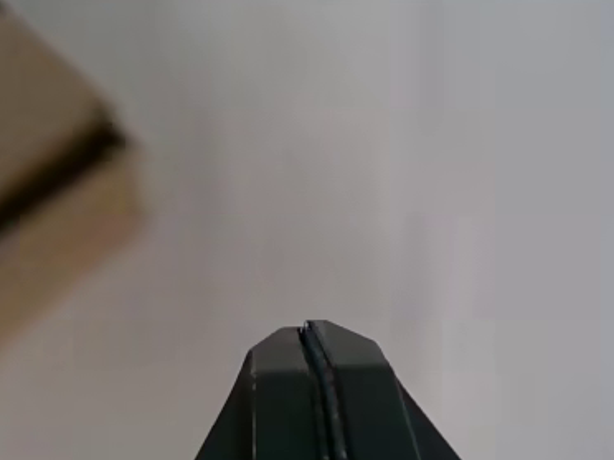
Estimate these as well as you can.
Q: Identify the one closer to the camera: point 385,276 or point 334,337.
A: point 334,337
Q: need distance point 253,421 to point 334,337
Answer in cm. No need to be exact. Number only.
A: 2
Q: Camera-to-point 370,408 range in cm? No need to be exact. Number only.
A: 7
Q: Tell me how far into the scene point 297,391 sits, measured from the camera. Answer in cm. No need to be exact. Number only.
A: 7
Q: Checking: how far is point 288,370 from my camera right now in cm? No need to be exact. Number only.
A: 7
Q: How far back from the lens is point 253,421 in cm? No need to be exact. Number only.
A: 7
